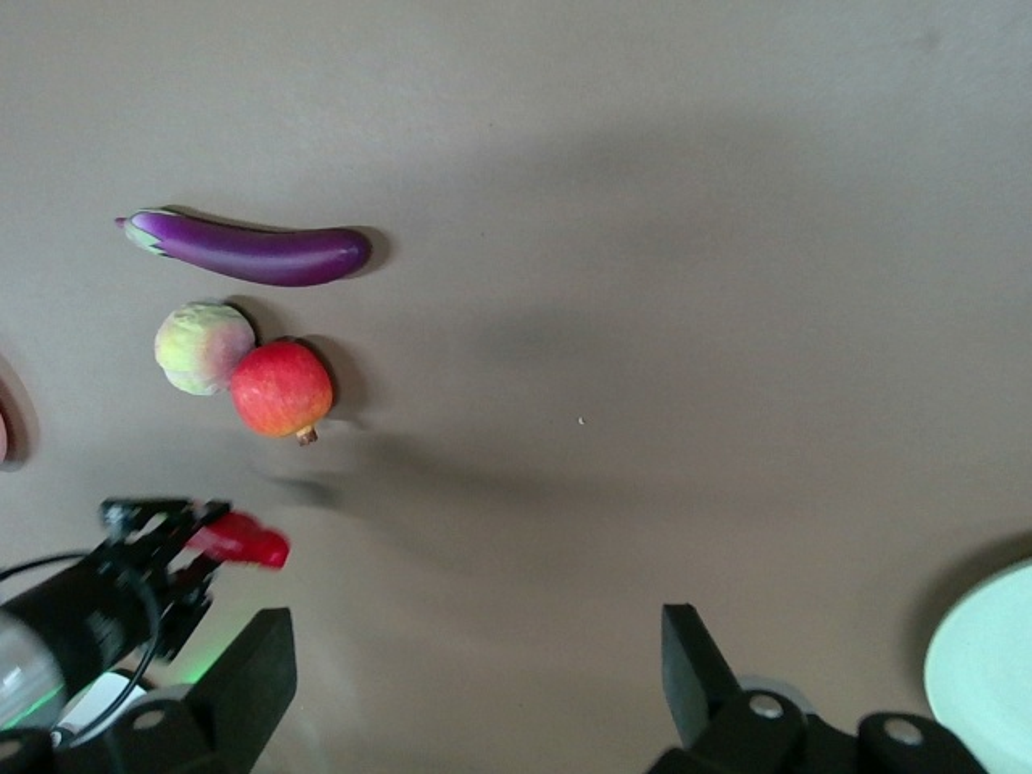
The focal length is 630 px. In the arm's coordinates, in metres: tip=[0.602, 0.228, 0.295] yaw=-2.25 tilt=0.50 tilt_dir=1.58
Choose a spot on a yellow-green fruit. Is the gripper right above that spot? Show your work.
Yellow-green fruit: at (202, 339)
Where the gripper would land: (668, 310)
Gap right in the image ≈ -0.349 m
Gap up in the image ≈ -0.042 m
Image right, in the arm's axes = (cos(yaw), sin(yaw)) = (cos(-2.25), sin(-2.25)) = (-0.628, -0.778)
Image up, in the arm's axes = (-sin(yaw), cos(yaw)) = (0.778, -0.628)
Move = gap right · image right + gap up · image up = -0.349 · (-0.628, -0.778) + (-0.042) · (0.778, -0.628) = (0.186, 0.298) m
Target = tip + move = (0.602, 0.228) + (0.186, 0.298) = (0.788, 0.526) m
Length of the move = √(0.186² + 0.298²) = 0.351 m
Lined up (within 0.02 m)? 0.351 ≥ 0.02, so no
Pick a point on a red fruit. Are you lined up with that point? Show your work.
Red fruit: at (281, 387)
Where the gripper would land: (668, 310)
Gap right in the image ≈ -0.282 m
Gap up in the image ≈ -0.076 m
Image right, in the arm's axes = (cos(yaw), sin(yaw)) = (cos(-2.25), sin(-2.25)) = (-0.628, -0.778)
Image up, in the arm's axes = (-sin(yaw), cos(yaw)) = (0.778, -0.628)
Move = gap right · image right + gap up · image up = -0.282 · (-0.628, -0.778) + (-0.076) · (0.778, -0.628) = (0.118, 0.267) m
Target = tip + move = (0.602, 0.228) + (0.118, 0.267) = (0.720, 0.495) m
Length of the move = √(0.118² + 0.267²) = 0.292 m
Lined up (within 0.02 m)? 0.292 ≥ 0.02, so no
